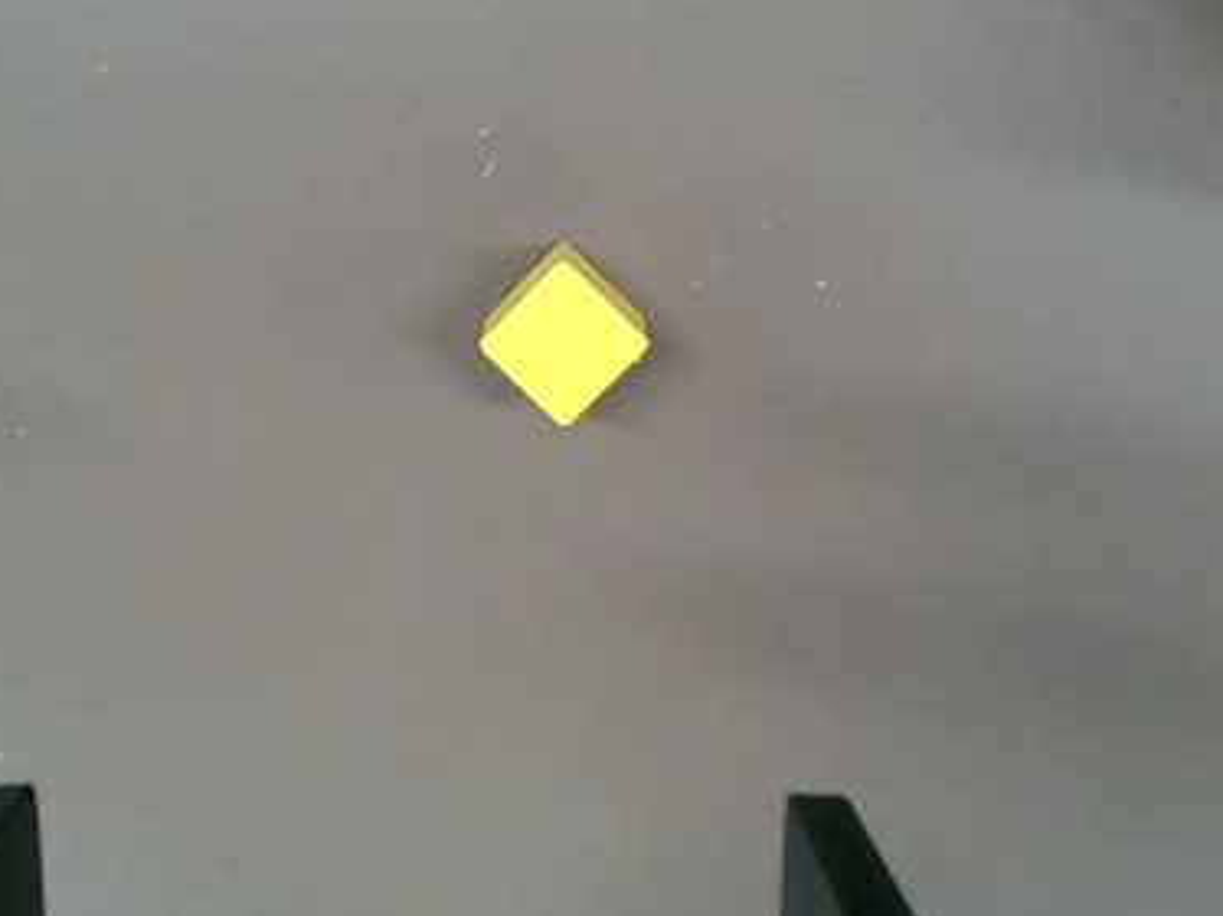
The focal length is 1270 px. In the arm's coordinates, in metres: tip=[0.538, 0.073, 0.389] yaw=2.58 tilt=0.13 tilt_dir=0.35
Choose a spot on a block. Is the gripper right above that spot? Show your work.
Block: pixel (567, 335)
Going straight down, the gripper lands at: (543, 324)
Error right in the picture ≈ 0.010 m
Error up in the picture ≈ -0.004 m
Picture right, in the arm's axes = (cos(yaw), sin(yaw)) = (cos(2.58), sin(2.58)) = (-0.846, 0.533)
Picture up, in the arm's axes = (-sin(yaw), cos(yaw)) = (-0.533, -0.846)
Move = error right * picture right + error up * picture up = 0.010 * (-0.846, 0.533) + (-0.004) * (-0.533, -0.846) = (-0.006, 0.009) m
New position = tip + move = (0.538, 0.073) + (-0.006, 0.009) = (0.532, 0.082) m
Length of the move = sqrt((-0.006)^2 + 0.009^2) = 0.011 m
Lined up (within 0.02 m)? 0.011 < 0.02, so yes
